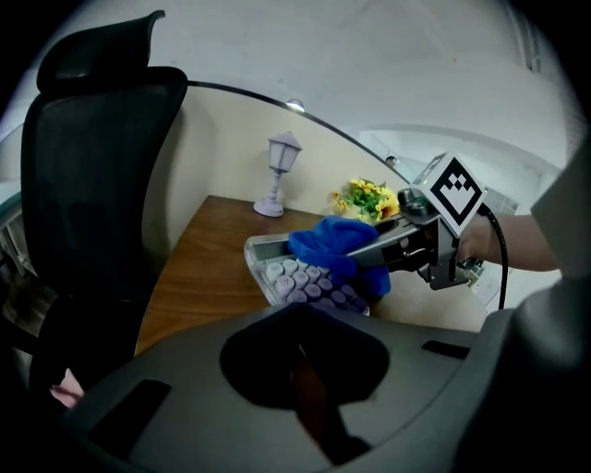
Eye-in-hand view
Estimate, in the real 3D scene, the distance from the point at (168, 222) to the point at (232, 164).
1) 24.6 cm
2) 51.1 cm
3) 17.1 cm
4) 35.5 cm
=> 1
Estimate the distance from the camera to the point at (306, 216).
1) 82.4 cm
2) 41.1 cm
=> 2
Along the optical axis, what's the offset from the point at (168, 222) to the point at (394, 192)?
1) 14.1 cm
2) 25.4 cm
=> 2
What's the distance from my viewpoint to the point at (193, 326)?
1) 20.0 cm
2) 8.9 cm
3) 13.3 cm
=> 2
